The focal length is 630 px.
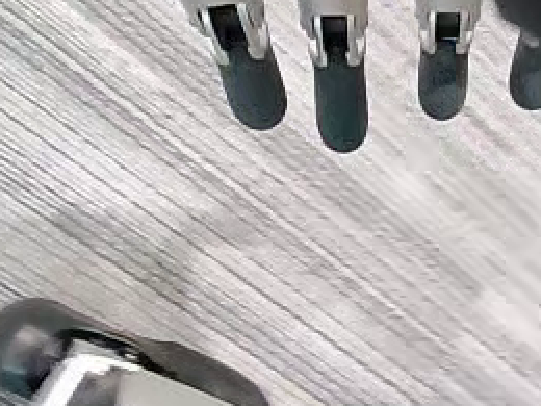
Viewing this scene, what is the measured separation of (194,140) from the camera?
483 millimetres

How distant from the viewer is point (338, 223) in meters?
0.49

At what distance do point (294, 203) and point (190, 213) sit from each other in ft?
0.26

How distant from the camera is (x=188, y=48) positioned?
0.49 m

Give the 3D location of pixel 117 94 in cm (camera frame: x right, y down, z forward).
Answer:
(-10.5, -7.8, 47.8)

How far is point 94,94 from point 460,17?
1.217 ft

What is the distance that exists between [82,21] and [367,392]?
1.130 ft

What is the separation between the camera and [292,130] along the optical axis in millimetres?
498

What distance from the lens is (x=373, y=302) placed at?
0.49 meters

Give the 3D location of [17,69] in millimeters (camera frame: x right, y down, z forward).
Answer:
(-167, -91, 470)

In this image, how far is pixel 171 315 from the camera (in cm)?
46.2

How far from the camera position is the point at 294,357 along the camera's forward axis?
47.3cm

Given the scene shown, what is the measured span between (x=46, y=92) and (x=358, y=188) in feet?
0.76

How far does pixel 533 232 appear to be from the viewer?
0.53 m

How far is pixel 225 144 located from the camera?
1.598ft

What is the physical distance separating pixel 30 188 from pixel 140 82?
4.14 inches

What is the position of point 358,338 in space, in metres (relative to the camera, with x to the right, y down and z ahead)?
(0.070, 0.106, 0.485)
